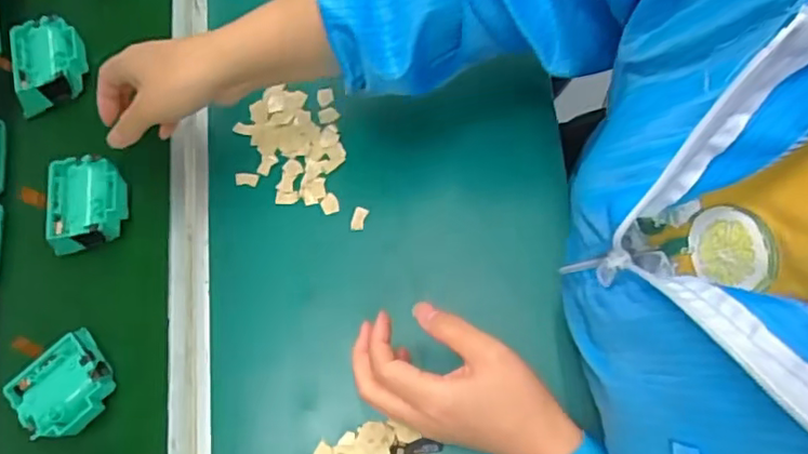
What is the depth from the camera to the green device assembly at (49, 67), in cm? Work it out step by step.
Edge pixels: (43, 16), (43, 114)
Physical size across the line of sight ≈ 9.5 cm
Size in the image = 114 - 16 = 98 px
Focal length ≈ 630 px
Distance from the camera = focal length · physical size / size in the image = 630 · 9.5 / 98 = 61.1 cm
